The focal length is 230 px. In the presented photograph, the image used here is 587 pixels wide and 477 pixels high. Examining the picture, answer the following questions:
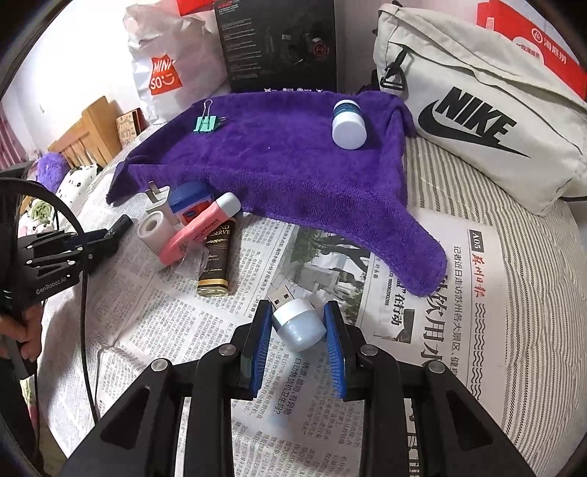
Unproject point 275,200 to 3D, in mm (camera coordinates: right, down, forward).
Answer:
(-17, -36, 162)

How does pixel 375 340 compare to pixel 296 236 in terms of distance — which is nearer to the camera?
pixel 375 340

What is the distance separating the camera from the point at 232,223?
6.84 inches

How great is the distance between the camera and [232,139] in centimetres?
26.1

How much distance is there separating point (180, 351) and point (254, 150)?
0.214 m

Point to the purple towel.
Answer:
[294, 172]

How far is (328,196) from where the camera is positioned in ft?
0.466

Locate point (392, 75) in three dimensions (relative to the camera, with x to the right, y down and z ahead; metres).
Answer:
(0.115, -0.212, 0.196)

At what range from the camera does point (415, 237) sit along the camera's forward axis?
0.399 ft

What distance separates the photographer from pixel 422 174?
7.92 inches

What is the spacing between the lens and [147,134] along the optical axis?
1.203 feet

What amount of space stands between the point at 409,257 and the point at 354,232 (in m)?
0.043

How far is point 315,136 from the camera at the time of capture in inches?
9.56

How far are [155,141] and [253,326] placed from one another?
12.63 inches

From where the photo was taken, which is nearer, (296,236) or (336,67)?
(296,236)

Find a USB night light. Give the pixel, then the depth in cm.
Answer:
(298,323), 10.4 cm

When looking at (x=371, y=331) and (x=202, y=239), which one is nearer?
(x=371, y=331)

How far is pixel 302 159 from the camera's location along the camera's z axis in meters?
0.217

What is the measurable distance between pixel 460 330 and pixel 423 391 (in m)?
0.081
